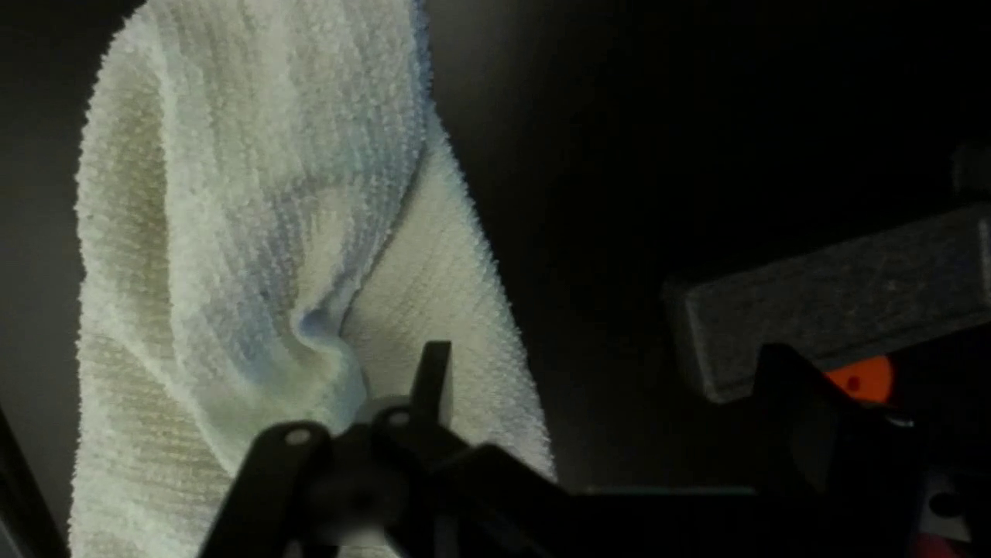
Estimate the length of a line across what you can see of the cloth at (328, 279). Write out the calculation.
Actual size ≈ 13.9 cm
Edge pixels: (84, 279), (499, 279)
Size in the image = 499 - 84 = 415 px
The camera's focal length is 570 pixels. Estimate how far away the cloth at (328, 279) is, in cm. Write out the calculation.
Depth = focal length × actual size / size in the image = 570 × 13.9 / 415 = 19.1 cm
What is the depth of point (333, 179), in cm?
17.8
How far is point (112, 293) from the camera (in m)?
0.185
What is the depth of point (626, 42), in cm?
21.4
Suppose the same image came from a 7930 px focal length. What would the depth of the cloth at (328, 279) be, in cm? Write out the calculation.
Depth = focal length × actual size / size in the image = 7930 × 13.9 / 415 = 265.6 cm
